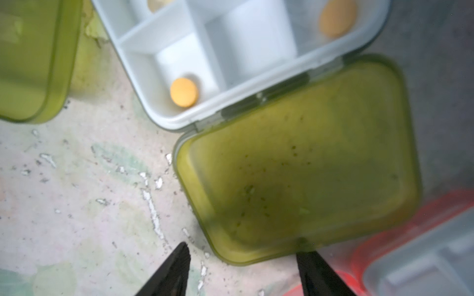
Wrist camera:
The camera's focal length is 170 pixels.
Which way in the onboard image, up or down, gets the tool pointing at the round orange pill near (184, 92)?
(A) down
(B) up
B
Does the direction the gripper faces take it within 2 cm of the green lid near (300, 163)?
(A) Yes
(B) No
B
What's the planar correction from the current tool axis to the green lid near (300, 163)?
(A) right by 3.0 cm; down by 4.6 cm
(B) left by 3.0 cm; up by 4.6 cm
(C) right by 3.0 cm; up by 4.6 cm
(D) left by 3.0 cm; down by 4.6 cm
C
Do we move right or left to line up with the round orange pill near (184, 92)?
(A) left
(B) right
A
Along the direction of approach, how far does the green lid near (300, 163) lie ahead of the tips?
0.9 cm
